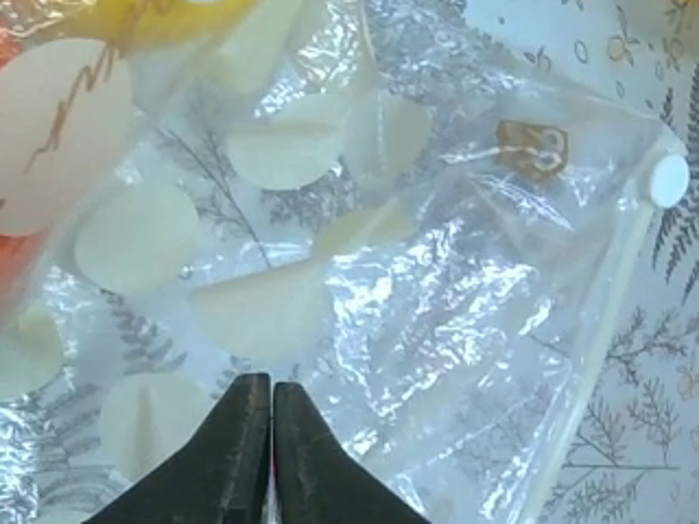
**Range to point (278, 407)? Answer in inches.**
5.0 inches.

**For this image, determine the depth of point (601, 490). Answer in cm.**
35.9 centimetres.

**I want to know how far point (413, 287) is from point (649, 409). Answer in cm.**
16.3 centimetres.

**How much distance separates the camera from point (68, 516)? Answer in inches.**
8.1 inches.

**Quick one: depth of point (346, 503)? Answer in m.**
0.090 metres.

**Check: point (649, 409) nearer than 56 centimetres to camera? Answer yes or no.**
Yes.

